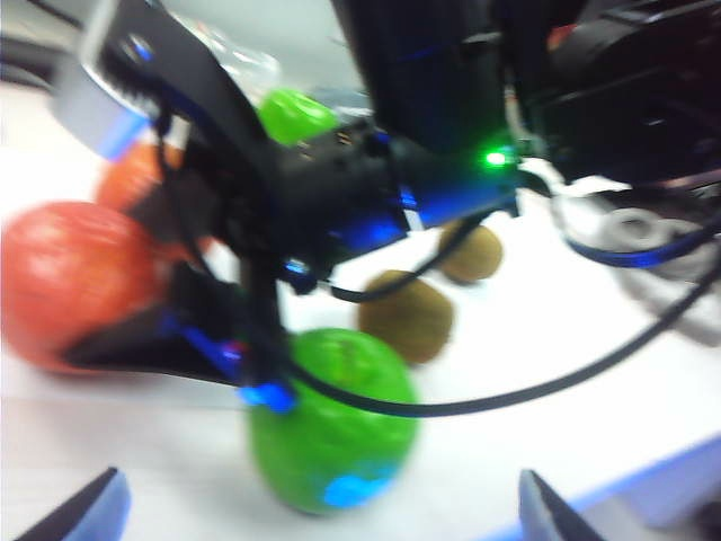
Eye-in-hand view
1. How far into the scene is the spot at (125, 27), counting from the camera? Answer in metres.
roughly 0.16 m
2. Depth reading at the spot at (336, 62)? Answer in metres.
roughly 0.71 m
3. Could you check which is nearer to the camera, the spot at (524, 233) or the spot at (522, 450)?
the spot at (522, 450)
4. Work out which of the spot at (275, 33) and the spot at (133, 450) is closer to the camera.
the spot at (133, 450)
5. How far is it from the spot at (133, 450) over to the spot at (336, 62)? Answer in metres.
roughly 0.61 m
6. Compute the norm of the vector from the spot at (524, 233) to the spot at (320, 272). Answer in metres.
roughly 0.48 m
